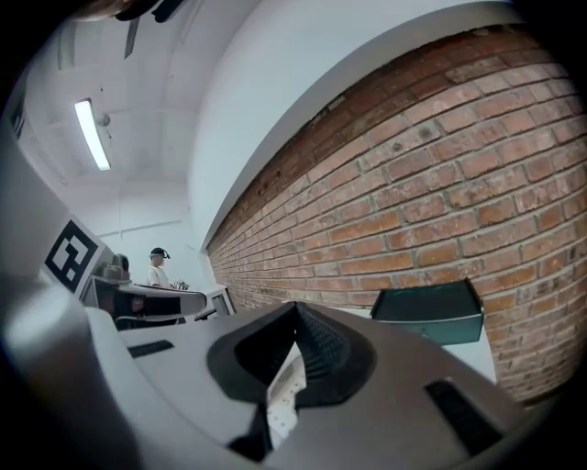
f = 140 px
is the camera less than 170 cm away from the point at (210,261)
nope

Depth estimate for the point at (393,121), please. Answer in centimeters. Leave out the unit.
26.9

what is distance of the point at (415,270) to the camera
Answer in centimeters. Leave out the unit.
30.2

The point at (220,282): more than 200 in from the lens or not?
nope

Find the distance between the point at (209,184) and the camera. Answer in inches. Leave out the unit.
40.3

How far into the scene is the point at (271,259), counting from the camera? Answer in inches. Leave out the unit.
31.2

